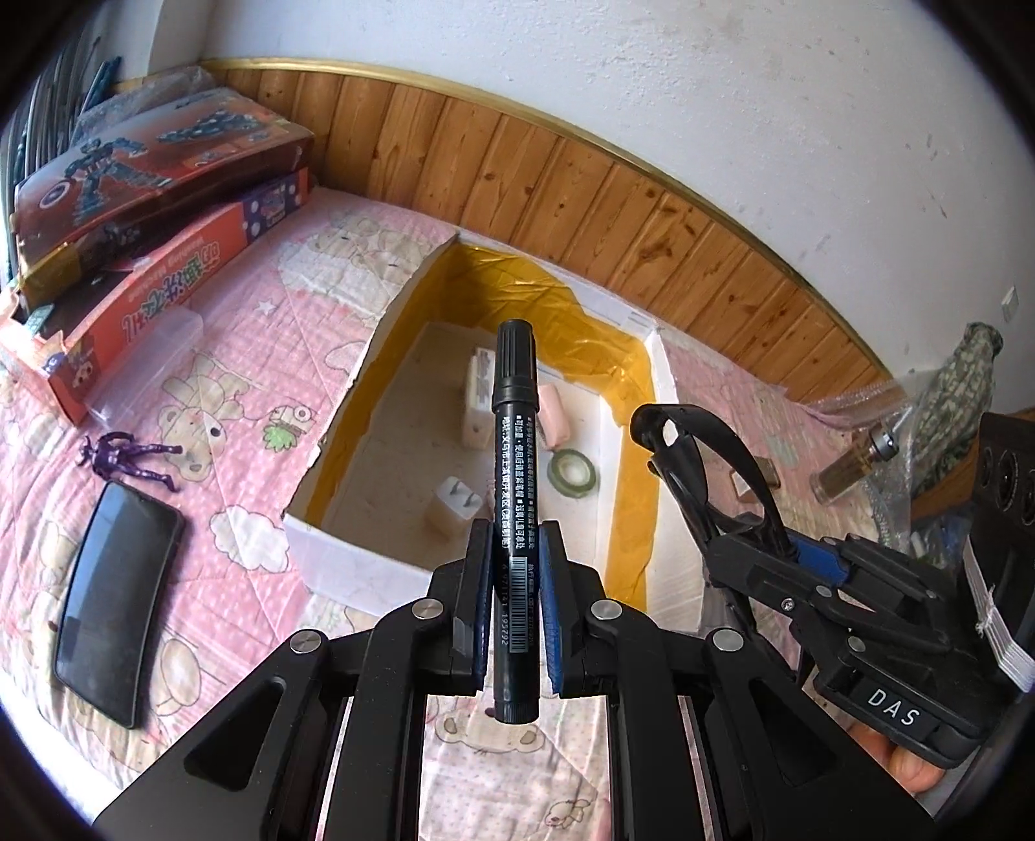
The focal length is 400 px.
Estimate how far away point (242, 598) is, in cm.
20.5
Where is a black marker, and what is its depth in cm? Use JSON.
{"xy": [515, 395], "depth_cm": 12.9}
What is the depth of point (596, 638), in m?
0.074
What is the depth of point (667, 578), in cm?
23.2
